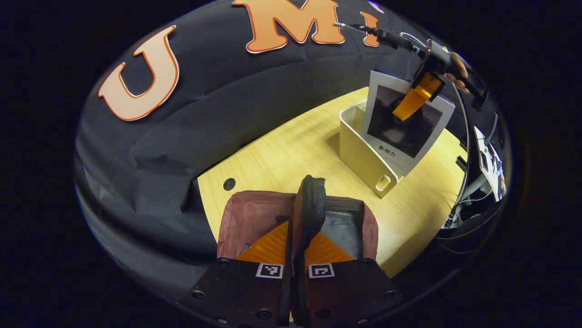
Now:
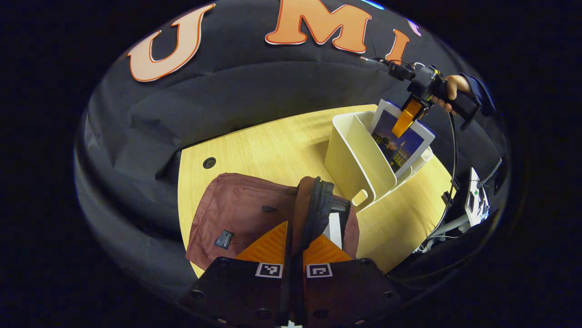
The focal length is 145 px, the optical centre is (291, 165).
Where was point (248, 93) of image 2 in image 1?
[246, 107]
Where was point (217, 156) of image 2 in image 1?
[234, 175]
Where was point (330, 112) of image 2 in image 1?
[329, 105]
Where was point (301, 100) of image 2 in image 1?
[299, 101]
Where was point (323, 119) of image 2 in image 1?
[325, 113]
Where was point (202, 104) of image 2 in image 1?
[204, 129]
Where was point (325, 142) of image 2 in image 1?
[335, 136]
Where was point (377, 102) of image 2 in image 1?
[368, 82]
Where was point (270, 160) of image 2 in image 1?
[289, 166]
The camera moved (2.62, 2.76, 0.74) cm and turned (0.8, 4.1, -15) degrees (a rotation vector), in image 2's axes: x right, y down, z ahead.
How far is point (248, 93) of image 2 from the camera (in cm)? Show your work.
Same point in image 1: (246, 107)
Lens distortion: too large to triangulate
Depth ≈ 41.1 cm
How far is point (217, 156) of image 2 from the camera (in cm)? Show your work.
Same point in image 1: (234, 175)
Lens distortion: too large to triangulate
Depth ≈ 51.0 cm
